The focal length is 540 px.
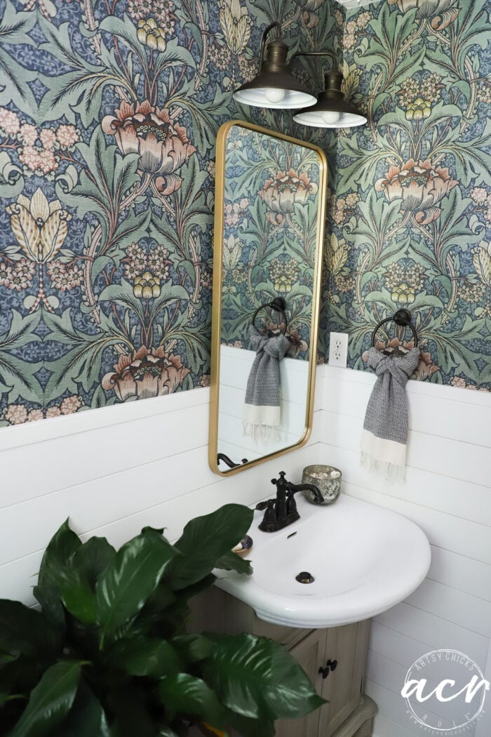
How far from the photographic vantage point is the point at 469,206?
1565 mm

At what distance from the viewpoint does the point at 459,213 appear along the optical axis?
159 cm

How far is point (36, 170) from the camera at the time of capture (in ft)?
3.47

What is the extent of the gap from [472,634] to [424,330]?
3.24ft

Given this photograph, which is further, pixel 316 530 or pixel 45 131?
pixel 316 530

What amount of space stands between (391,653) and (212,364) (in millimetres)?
1270

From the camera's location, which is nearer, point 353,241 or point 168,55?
point 168,55

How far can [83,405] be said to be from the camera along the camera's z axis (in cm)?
122

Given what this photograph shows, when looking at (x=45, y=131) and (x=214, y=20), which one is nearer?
(x=45, y=131)

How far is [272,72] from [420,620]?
1.75m

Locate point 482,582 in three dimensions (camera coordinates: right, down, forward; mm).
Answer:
(742, 670, 1676)

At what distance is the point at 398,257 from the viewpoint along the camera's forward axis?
1732mm

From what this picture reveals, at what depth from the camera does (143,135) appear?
1236 millimetres

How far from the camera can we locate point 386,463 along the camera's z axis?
182 centimetres

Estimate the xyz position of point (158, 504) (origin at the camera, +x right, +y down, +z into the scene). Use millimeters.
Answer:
(-231, 359, 1420)

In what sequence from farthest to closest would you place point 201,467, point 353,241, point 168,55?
point 353,241 > point 201,467 > point 168,55

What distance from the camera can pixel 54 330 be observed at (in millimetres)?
1136

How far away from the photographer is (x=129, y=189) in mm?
1226

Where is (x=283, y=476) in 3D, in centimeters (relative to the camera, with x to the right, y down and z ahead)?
(12, 34, 166)

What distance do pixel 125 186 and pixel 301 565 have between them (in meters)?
1.17

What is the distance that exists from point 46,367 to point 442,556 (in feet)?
4.51

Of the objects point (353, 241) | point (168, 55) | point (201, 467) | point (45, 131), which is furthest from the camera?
point (353, 241)

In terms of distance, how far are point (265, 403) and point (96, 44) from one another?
1034 millimetres
